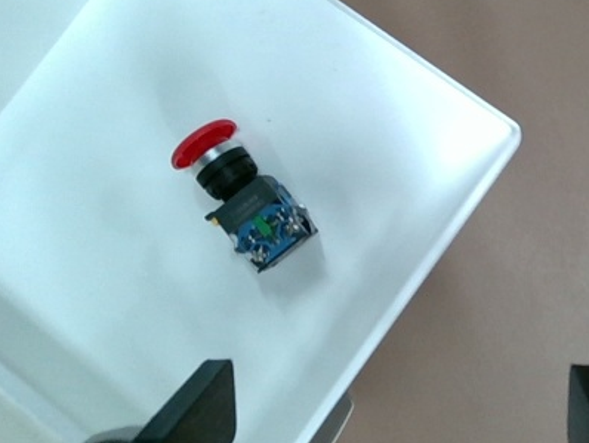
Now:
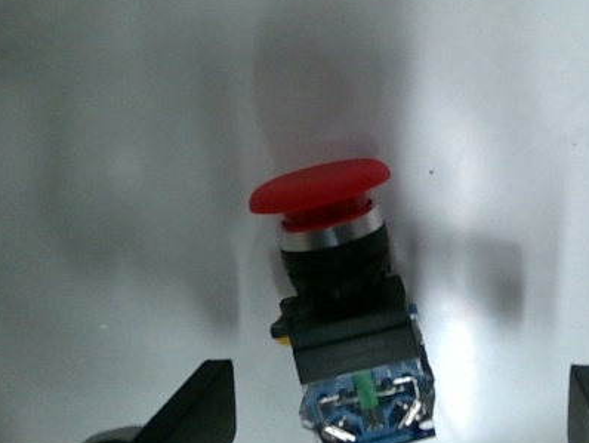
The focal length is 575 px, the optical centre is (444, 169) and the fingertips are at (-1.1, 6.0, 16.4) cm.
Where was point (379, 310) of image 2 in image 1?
[249, 181]
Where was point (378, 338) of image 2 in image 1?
[253, 195]
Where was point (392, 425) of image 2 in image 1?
[284, 237]
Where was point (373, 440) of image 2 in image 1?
[277, 250]
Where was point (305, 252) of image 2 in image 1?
[202, 169]
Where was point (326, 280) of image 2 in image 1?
[216, 179]
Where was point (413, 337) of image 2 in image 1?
[269, 186]
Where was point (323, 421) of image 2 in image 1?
[249, 252]
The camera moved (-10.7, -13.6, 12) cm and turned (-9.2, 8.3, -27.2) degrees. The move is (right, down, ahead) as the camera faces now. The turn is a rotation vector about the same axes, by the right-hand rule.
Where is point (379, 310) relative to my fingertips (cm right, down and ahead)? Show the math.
In image 1: (249, 181)
Lens distortion: small
Without the rotation = (249, 181) rotated by (9.2, -8.3, 27.2) degrees = (188, -30)
Disparity in y = -30 − 310 = -340 px
Pixels from centre = -30 − 169 = -199 px
Depth = (focal length × move down − pixels from centre × move ahead) / disparity = (575 × (-13.6) − (-199) × 12) / (-340) = (-7820 − (-2388)) / (-340) = -5432 / (-340) = 16.0 cm
Right of the camera = (x − centre x) × depth / focal length = (379 − 444) × 16.0 / 575 = -1.8 cm
Down from the camera = (y − centre y) × depth / focal length = (310 − 169) × 16.0 / 575 = 3.9 cm
From the fingertips = (right, down, depth) − fingertips = (-1.8, 3.9, 16.0) − (-1.1, 6.0, 16.4) = (-0.7, -2.1, -0.4) cm
Between the fingers? no
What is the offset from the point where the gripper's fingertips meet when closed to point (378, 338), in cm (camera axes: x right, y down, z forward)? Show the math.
In image 1: (253, 195)
Lens distortion: small
Without the rotation = (253, 195) rotated by (9.2, -8.3, 27.2) degrees = (186, -14)
Disparity in y = -14 − 338 = -352 px
Pixels from centre = -14 − 169 = -183 px
Depth = (focal length × move down − pixels from centre × move ahead) / disparity = (575 × (-13.6) − (-183) × 12) / (-352) = (-7820 − (-2196)) / (-352) = -5624 / (-352) = 16.0 cm
Right of the camera = (x − centre x) × depth / focal length = (378 − 444) × 16.0 / 575 = -1.8 cm
Down from the camera = (y − centre y) × depth / focal length = (338 − 169) × 16.0 / 575 = 4.7 cm
From the fingertips = (right, down, depth) − fingertips = (-1.8, 4.7, 16.0) − (-1.1, 6.0, 16.4) = (-0.7, -1.3, -0.4) cm
Between the fingers? maybe
